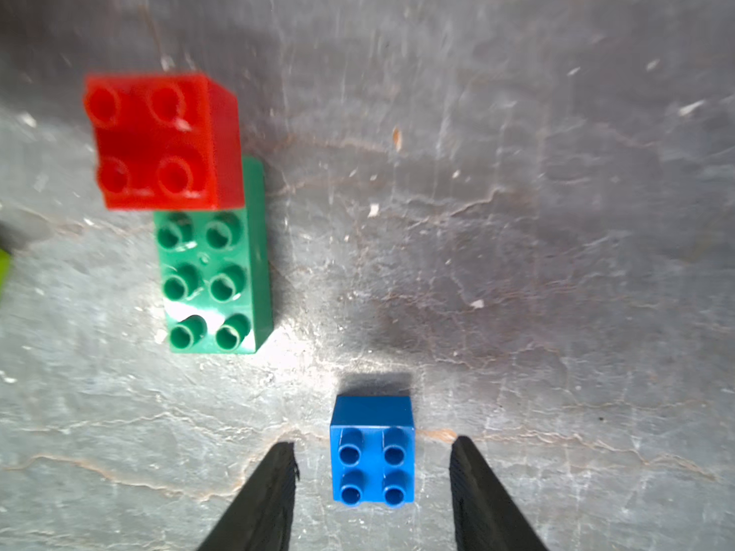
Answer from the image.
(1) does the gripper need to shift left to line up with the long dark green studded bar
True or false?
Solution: true
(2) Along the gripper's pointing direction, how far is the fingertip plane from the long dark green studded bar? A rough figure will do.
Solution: ~4 cm
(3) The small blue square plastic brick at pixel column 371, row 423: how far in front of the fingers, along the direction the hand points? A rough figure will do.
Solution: ~3 cm
